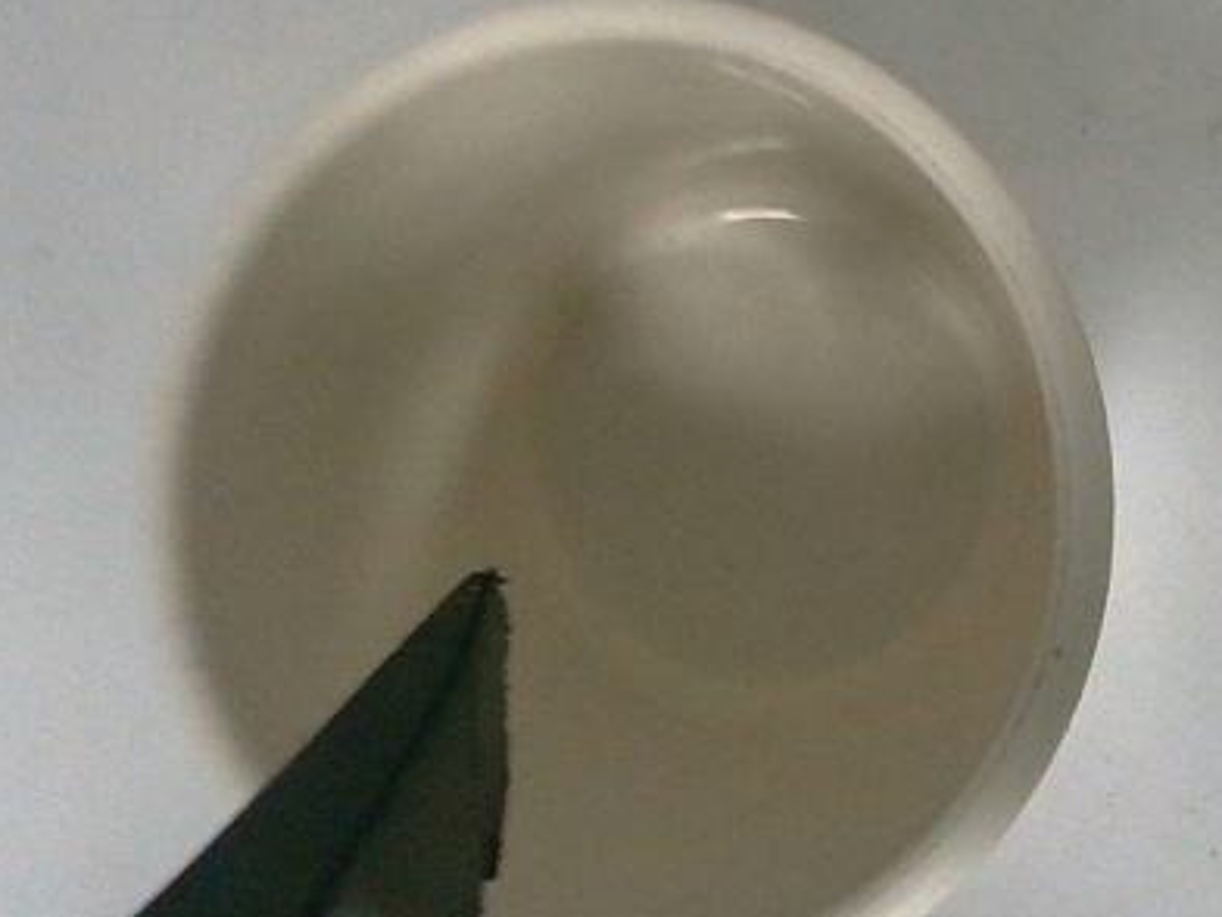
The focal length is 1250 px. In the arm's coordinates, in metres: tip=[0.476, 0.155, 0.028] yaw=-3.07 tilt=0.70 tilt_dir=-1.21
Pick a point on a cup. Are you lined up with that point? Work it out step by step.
Cup: at (668, 481)
Where the gripper would land if it went straight down: (922, 540)
Gap right in the picture ≈ -0.041 m
Gap up in the picture ≈ 0.008 m
Picture right, in the arm's axes = (cos(yaw), sin(yaw)) = (cos(-3.07), sin(-3.07)) = (-0.997, -0.072)
Picture up, in the arm's axes = (-sin(yaw), cos(yaw)) = (0.072, -0.997)
Move = gap right × picture right + gap up × picture up = -0.041 × (-0.997, -0.072) + 0.008 × (0.072, -0.997) = (0.041, -0.005) m
New position = tip + move = (0.476, 0.155) + (0.041, -0.005) = (0.517, 0.150) m
Distance to move = √(0.041² + (-0.005)²) = 0.041 m
Lined up (within 0.02 m)? 0.041 ≥ 0.02, so no
